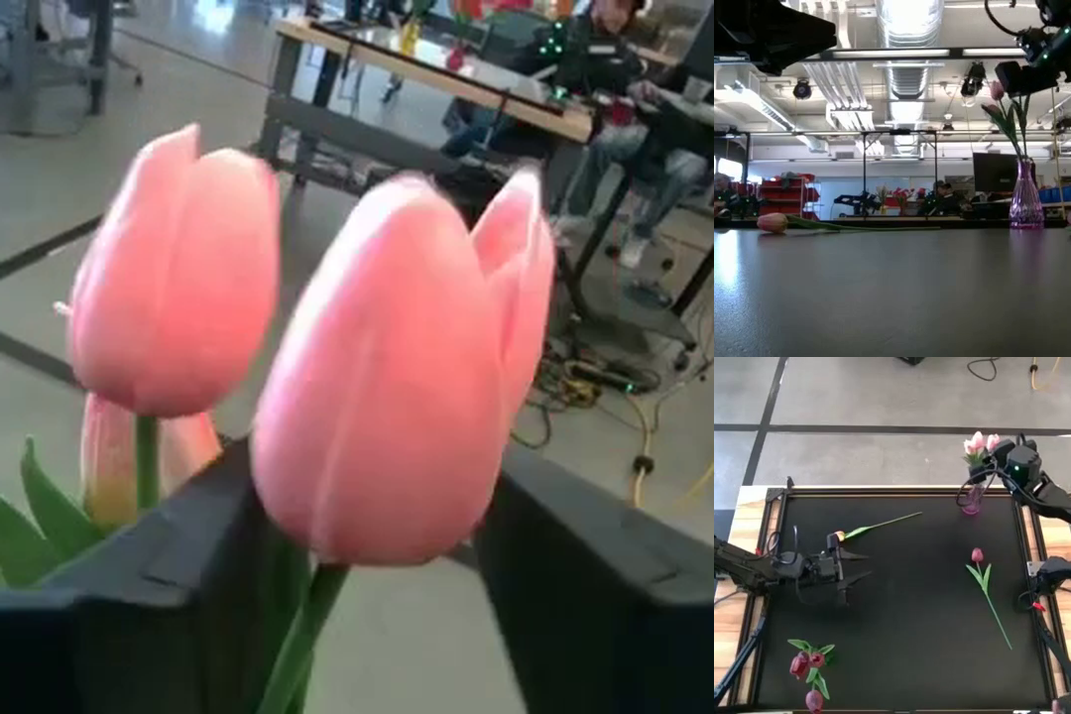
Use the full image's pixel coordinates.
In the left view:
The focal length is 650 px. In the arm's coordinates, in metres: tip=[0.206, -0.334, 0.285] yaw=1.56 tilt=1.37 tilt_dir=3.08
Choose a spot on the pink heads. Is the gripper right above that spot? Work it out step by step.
Pink heads: pixel (387, 377)
Going straight down, the gripper lands at: (385, 459)
Offset right in the picture ≈ -0.013 m
Offset up in the picture ≈ -0.026 m, ignoring height (the point only appears above the landing spot because of the viewpoint)
Picture right, in the arm's axes = (cos(yaw), sin(yaw)) = (cos(1.56), sin(1.56)) = (0.011, 1.000)
Picture up, in the arm's axes = (-sin(yaw), cos(yaw)) = (-1.000, 0.011)
Move = offset right * picture right + offset up * picture up = -0.013 * (0.011, 1.000) + (-0.026) * (-1.000, 0.011) = (0.026, -0.013) m
Target = tip + move = (0.206, -0.334) + (0.026, -0.013) = (0.232, -0.347) m
Length of the move = sqrt(0.026^2 + (-0.013)^2) = 0.029 m
Lined up (within 0.02 m)? 0.029 >= 0.02, so no
